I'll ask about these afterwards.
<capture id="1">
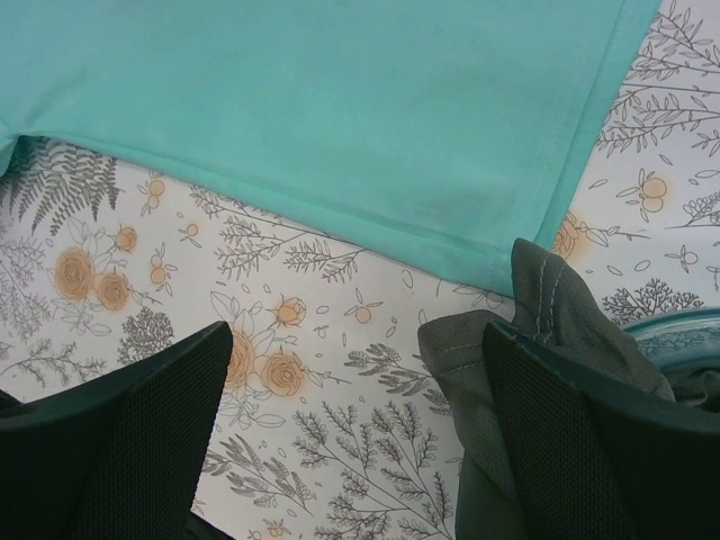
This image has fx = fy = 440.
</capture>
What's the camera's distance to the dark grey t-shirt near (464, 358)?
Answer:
About 0.159m from the camera.
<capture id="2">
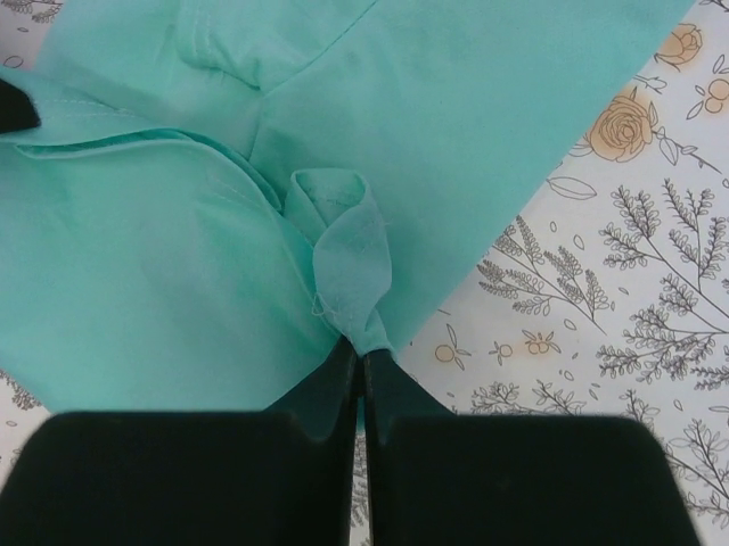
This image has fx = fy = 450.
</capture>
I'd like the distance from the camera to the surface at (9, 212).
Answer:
0.185m or so.
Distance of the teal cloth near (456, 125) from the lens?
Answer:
About 0.182m.
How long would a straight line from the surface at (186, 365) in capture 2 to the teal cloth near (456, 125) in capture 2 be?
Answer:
Straight line: 0.151m.
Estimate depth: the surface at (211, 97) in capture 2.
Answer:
Maybe 0.189m.
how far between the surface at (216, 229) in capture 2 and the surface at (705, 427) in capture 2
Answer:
Best guess: 0.227m.
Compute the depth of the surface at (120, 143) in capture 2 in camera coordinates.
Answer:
Looks like 0.168m.
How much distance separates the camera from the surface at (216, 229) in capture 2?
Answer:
The camera is 0.165m from the surface at (216, 229) in capture 2.
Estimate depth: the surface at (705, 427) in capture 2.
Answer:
It's about 0.199m away.
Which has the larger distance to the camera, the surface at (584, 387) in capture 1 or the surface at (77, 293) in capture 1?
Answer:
Looks like the surface at (77, 293) in capture 1.
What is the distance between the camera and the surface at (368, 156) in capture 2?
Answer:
About 0.182m.
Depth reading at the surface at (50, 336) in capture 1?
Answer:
Approximately 0.336m.
